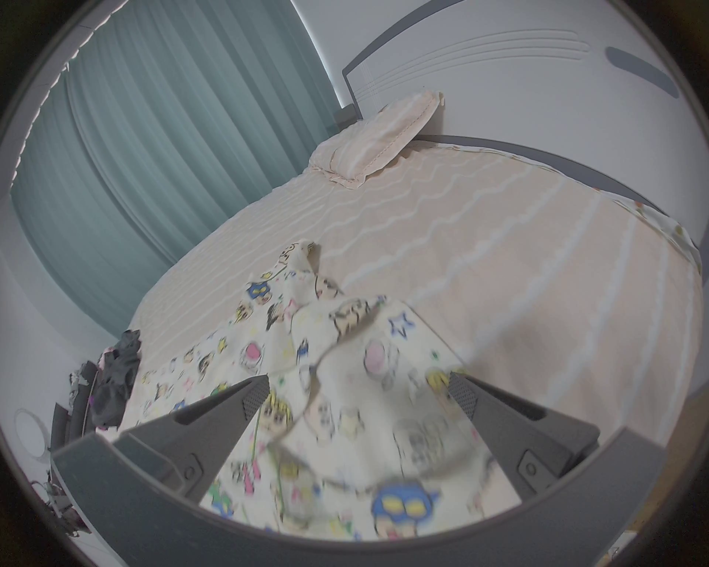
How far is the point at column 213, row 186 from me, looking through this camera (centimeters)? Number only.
106.4
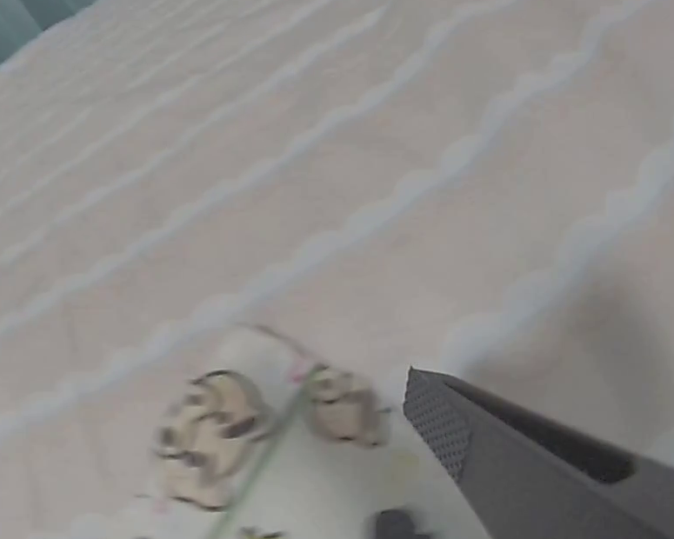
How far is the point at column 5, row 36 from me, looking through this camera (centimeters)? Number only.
86.7
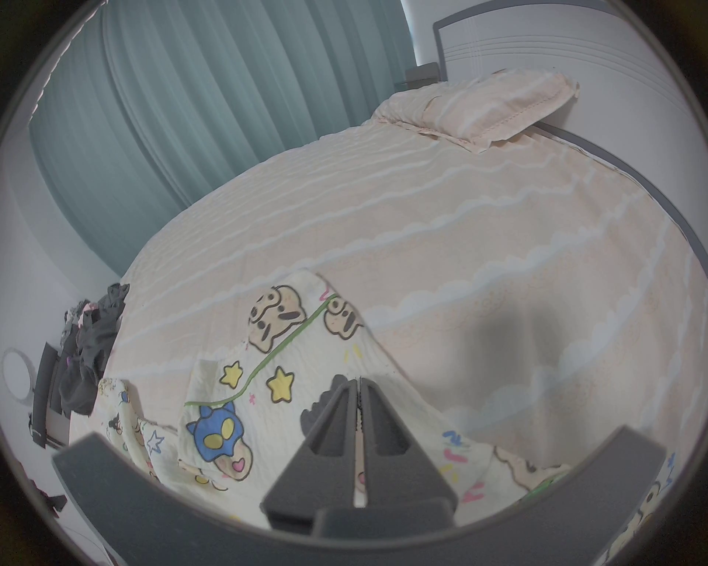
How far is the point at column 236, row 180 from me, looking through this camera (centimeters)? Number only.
72.4
